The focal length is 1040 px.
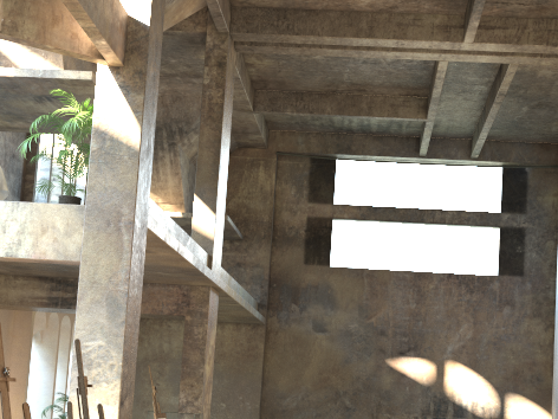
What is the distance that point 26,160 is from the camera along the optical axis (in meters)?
22.6

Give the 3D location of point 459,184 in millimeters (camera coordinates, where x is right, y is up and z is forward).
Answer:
(10054, 1388, 57994)

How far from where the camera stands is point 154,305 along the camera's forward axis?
19.7m

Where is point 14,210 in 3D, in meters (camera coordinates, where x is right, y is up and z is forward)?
(-3.29, -0.02, 13.08)

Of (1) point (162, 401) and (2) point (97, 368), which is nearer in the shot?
(2) point (97, 368)

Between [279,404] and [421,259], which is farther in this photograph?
[421,259]

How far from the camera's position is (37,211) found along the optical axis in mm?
13049

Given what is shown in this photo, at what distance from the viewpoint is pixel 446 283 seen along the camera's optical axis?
28.8 m

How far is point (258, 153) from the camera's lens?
29.6m

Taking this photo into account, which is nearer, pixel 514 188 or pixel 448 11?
pixel 448 11

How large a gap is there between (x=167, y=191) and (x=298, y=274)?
4.75 m

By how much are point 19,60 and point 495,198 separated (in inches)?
1747

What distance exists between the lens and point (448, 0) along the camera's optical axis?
19.6m

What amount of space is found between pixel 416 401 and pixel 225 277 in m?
8.71

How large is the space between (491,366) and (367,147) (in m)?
6.99

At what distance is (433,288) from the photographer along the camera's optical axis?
28754 millimetres

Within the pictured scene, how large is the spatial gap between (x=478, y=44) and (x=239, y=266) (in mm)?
11147

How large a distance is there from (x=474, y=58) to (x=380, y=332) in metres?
10.0

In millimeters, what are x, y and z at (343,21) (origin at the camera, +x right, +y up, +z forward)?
(1253, 3606, 20444)

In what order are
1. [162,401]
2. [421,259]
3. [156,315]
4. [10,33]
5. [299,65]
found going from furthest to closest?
[421,259], [162,401], [299,65], [156,315], [10,33]

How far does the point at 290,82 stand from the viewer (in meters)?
25.2

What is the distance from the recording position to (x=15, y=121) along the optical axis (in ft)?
58.3

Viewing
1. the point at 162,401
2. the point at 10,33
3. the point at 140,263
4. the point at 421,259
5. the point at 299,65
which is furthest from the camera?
the point at 421,259
